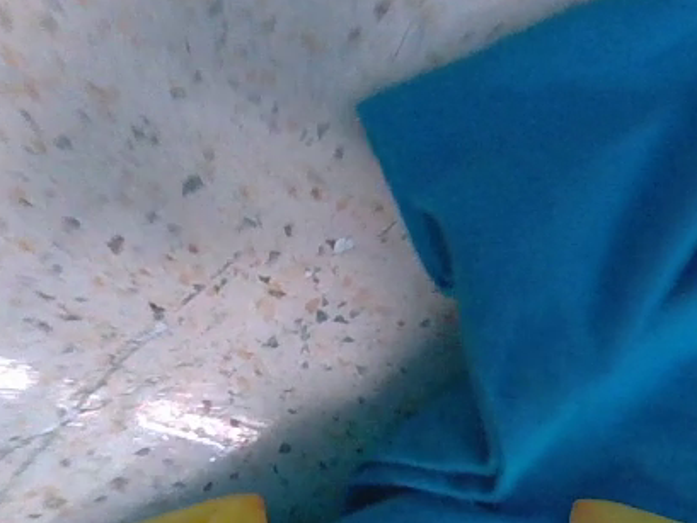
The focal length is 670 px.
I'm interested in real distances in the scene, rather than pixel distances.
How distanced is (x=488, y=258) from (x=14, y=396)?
9.9cm

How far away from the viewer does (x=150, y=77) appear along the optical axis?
0.126m

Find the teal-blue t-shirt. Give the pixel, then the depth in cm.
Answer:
[680,275], 12.5 cm

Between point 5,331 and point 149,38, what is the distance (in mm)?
63

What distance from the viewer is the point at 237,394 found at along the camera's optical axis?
0.145m

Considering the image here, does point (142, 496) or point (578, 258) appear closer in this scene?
point (578, 258)

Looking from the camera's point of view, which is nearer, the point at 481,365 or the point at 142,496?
the point at 481,365

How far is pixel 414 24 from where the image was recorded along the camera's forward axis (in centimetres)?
12.9

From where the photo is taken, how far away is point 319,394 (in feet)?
0.482

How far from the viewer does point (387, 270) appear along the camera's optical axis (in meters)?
0.141

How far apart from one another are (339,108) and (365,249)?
0.029 m

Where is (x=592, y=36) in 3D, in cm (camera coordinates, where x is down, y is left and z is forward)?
(-4.5, -4.9, 13.0)

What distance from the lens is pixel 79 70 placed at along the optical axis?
125 millimetres

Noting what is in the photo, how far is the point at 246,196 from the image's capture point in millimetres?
134

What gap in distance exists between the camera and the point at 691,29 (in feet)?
0.428

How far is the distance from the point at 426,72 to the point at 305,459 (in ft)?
0.289

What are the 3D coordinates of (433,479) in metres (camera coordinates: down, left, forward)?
(0.044, -0.017, 0.131)
